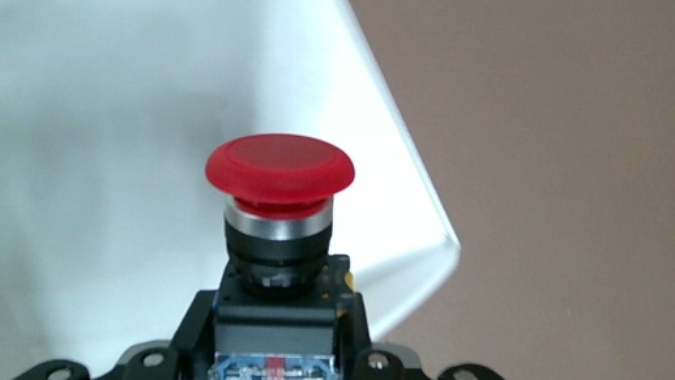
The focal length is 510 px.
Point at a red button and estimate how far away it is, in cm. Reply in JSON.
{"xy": [281, 176], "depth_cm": 12.9}
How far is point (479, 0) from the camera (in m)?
0.392
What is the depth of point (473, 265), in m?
0.385
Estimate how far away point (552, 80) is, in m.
0.394
